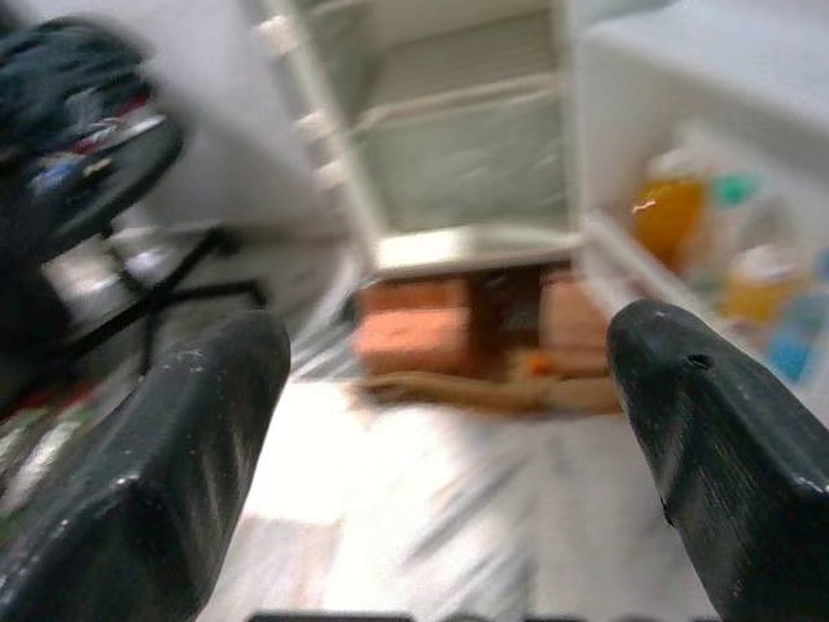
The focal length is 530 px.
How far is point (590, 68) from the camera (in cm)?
51.2
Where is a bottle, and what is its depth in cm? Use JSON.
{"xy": [669, 204], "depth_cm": 53.4}
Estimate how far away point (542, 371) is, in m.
0.947
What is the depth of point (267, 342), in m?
0.091
